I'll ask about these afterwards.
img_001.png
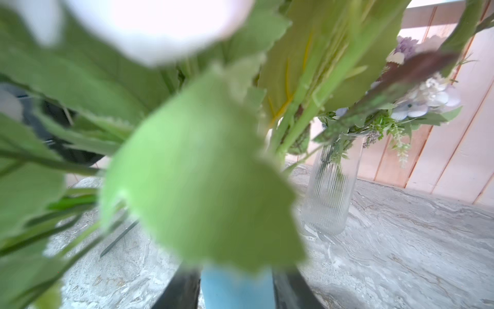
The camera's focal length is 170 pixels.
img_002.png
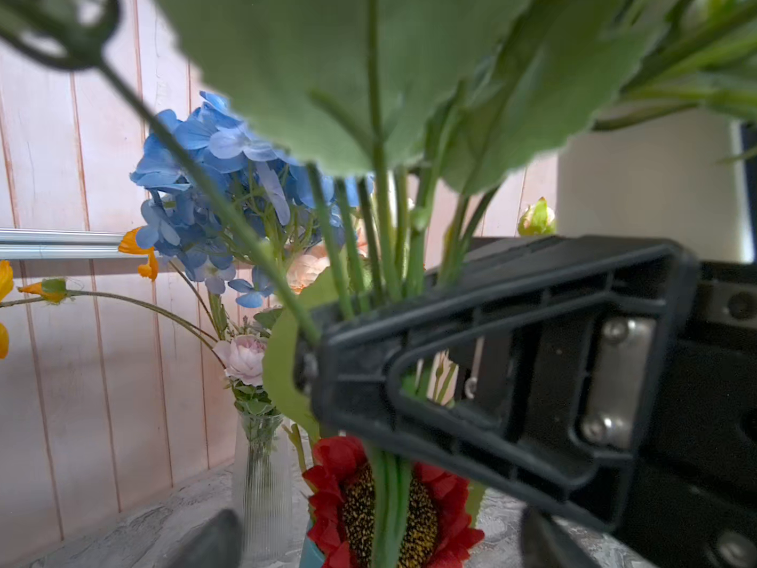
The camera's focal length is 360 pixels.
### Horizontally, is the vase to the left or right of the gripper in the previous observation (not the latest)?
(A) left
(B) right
(B) right

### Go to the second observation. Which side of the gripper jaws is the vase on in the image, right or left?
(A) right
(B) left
(B) left

